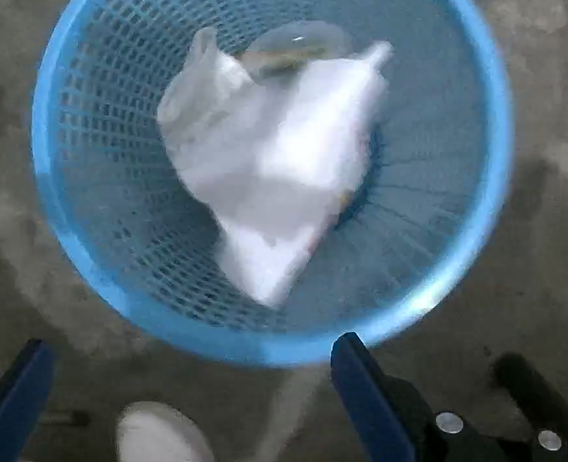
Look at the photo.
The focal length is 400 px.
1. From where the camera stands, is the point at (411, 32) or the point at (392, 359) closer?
the point at (411, 32)
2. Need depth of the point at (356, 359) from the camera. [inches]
3.9 in
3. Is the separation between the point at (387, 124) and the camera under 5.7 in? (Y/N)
N
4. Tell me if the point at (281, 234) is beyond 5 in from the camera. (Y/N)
Y
